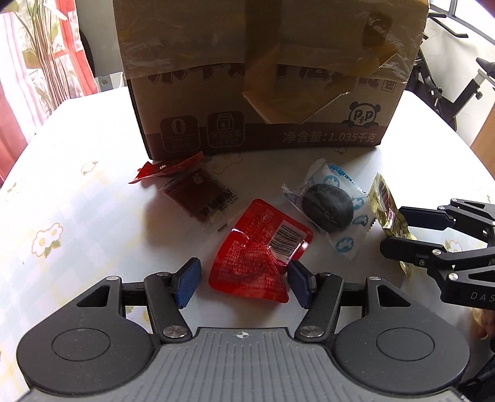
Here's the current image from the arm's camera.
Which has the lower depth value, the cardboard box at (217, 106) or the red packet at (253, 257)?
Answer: The red packet is closer to the camera.
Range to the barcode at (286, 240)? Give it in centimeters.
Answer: Maybe 17.3cm.
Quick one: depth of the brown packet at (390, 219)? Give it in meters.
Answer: Approximately 0.165m.
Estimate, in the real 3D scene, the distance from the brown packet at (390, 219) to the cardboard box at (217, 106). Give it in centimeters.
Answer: My estimate is 17.9cm.
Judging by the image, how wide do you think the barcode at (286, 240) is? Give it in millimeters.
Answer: That'd be about 20mm.
